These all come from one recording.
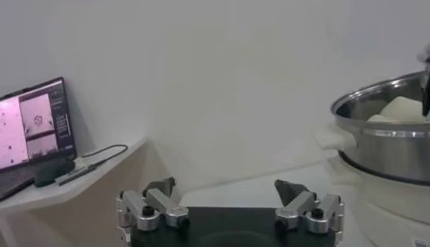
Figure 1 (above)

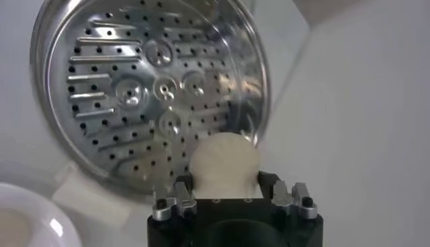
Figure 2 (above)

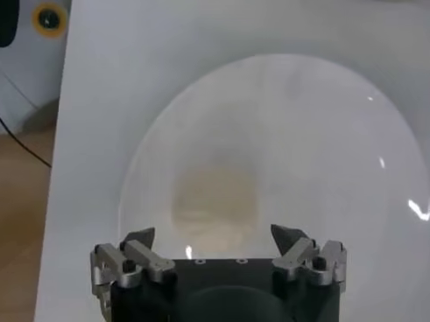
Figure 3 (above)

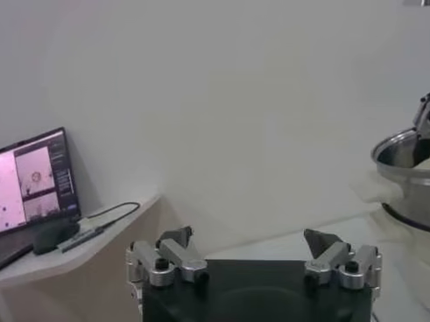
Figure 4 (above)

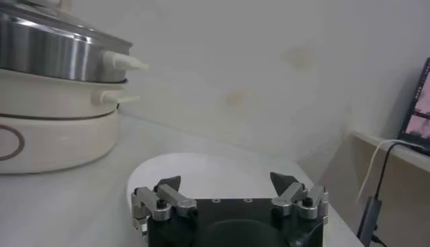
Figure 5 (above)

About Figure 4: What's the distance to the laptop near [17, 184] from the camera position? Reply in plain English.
The distance from the camera to the laptop near [17, 184] is 86.6 centimetres.
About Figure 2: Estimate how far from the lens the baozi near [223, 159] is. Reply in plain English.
The z-distance from the camera to the baozi near [223, 159] is 23.4 centimetres.
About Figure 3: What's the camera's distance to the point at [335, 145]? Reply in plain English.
The range from the camera to the point at [335, 145] is 29.7 centimetres.
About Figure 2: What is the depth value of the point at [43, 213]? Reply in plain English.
The range from the camera to the point at [43, 213] is 35.8 centimetres.
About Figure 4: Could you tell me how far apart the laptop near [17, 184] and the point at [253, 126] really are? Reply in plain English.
The distance from the laptop near [17, 184] to the point at [253, 126] is 69.5 centimetres.
